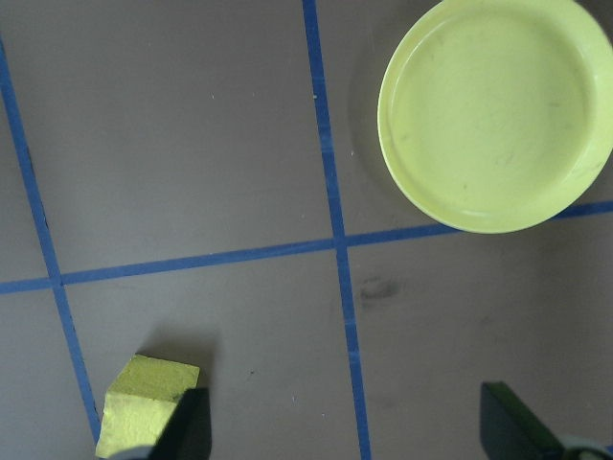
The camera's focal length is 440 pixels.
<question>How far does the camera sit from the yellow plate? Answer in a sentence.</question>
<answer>The camera sees the yellow plate at a depth of 35.0 centimetres.</answer>
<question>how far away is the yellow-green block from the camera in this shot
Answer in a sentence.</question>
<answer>The distance from the camera to the yellow-green block is 34.1 centimetres.</answer>
